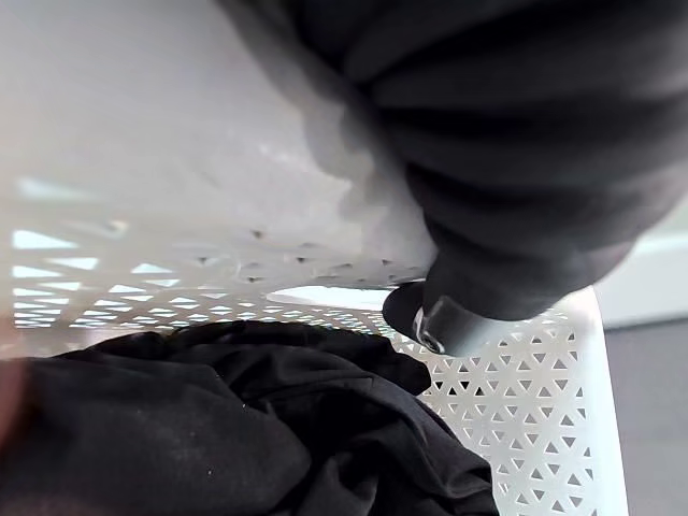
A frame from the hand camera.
Question: Next: point (52, 270) or point (505, 442), which is closer to the camera?
Answer: point (52, 270)

Question: From the camera, how far is point (242, 26)? Answer in m. Just the number.
Answer: 0.038

Question: How far away does point (592, 472) sit from the point where this was shot? Answer in m. Just the number.
Answer: 0.193

Question: Which of these is closer to the viewer: point (278, 231) or point (214, 380)?
Answer: point (278, 231)

Question: distance from camera to point (124, 407)? Answer in m. Just the number.
Answer: 0.076

